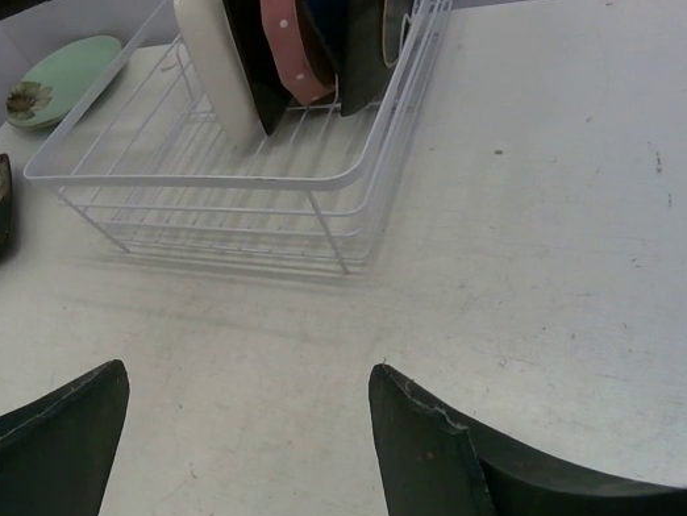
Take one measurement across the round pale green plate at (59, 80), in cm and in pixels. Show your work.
Real size ≈ 19.5 cm
Edges: (14, 126), (105, 35)
Apparent size = √((105 - 14)² + (126 - 35)²) = 129 px
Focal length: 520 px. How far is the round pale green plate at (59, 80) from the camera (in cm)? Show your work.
Depth = focal length × real size / apparent size = 520 × 19.5 / 129 = 78.6 cm
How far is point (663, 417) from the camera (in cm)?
29.1
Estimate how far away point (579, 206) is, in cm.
37.9
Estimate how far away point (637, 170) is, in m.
0.378
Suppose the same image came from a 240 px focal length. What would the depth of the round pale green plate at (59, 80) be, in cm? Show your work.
Depth = focal length × real size / apparent size = 240 × 19.5 / 129 = 36.3 cm
